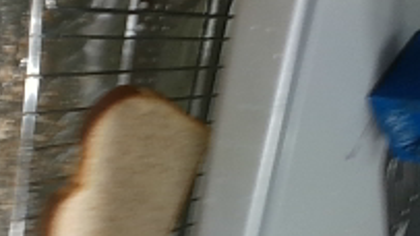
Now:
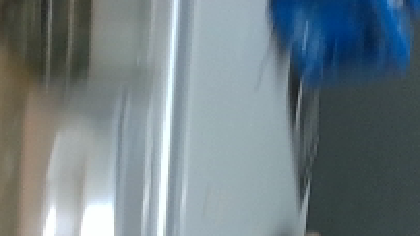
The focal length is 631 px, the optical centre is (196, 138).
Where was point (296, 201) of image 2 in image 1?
out of view
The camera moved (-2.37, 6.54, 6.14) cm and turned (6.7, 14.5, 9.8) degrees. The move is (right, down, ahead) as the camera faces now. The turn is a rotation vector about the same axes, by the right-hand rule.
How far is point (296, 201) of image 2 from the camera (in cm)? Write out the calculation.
In image 1: out of view, so can't triangulate
Depth ~ 32.5 cm
